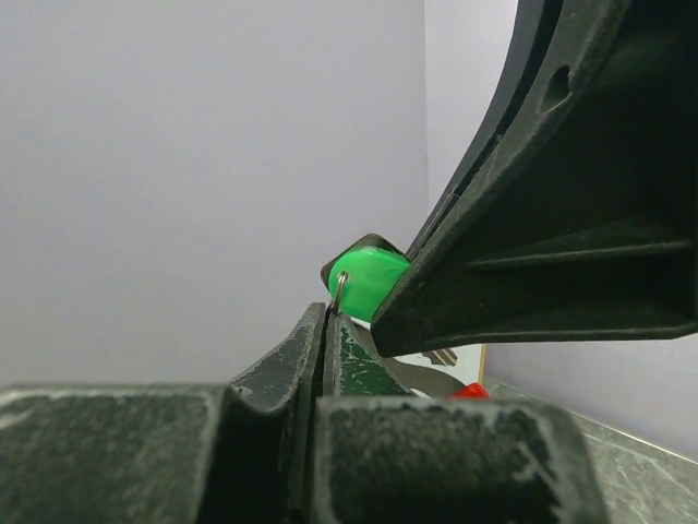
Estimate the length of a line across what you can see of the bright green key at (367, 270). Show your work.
True span ≈ 2.4 cm
Opposite edges: (340, 309), (382, 249)
Apparent span = √((382 − 340)² + (309 − 249)²) = 73 px
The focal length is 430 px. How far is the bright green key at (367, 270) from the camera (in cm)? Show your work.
Distance = focal length × true span / apparent span = 430 × 2.4 / 73 = 14.1 cm
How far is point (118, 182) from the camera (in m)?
0.592
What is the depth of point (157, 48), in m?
0.586
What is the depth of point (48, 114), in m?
0.529
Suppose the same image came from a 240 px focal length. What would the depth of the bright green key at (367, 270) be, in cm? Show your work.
Distance = focal length × true span / apparent span = 240 × 2.4 / 73 = 7.9 cm
